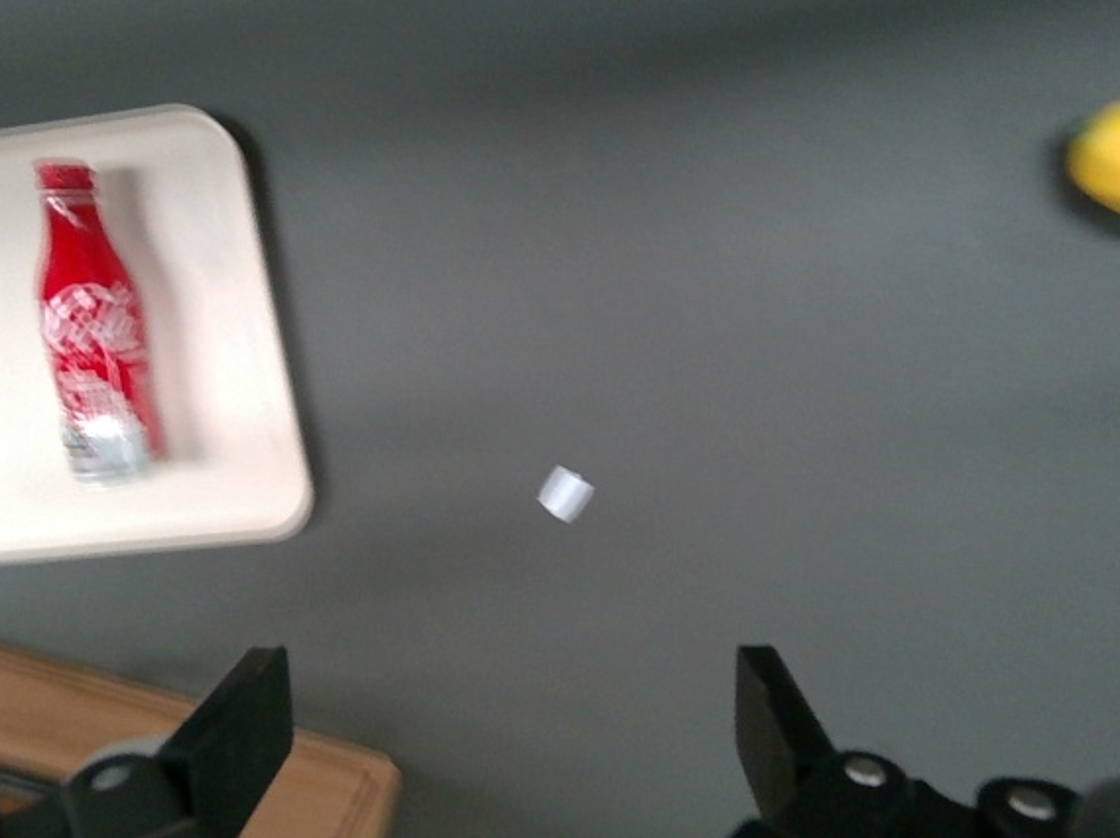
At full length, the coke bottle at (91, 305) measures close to 18.7 centimetres.
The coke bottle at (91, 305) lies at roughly 42.8 centimetres from the camera.
